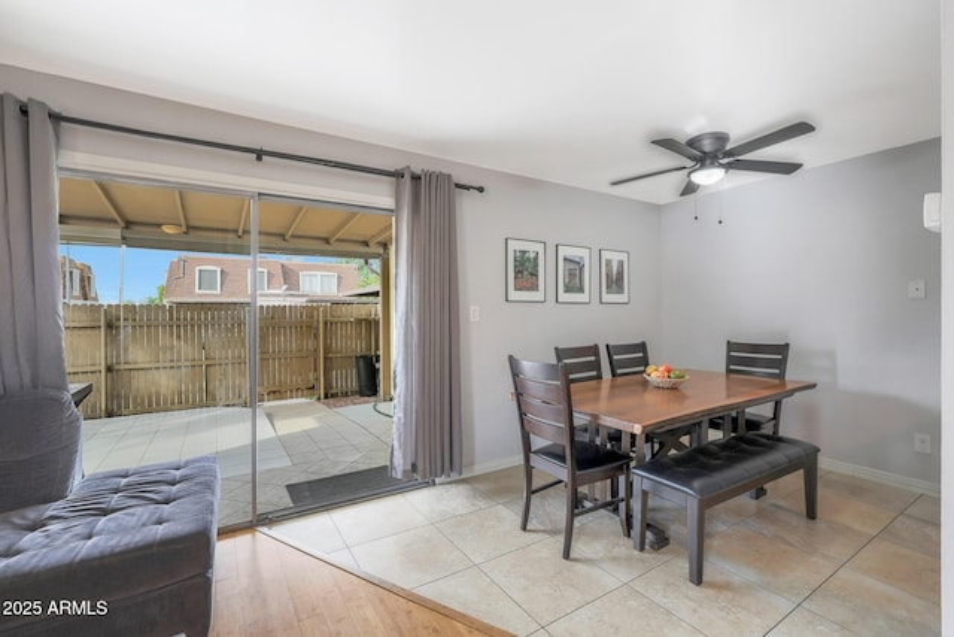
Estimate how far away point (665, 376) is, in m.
2.656
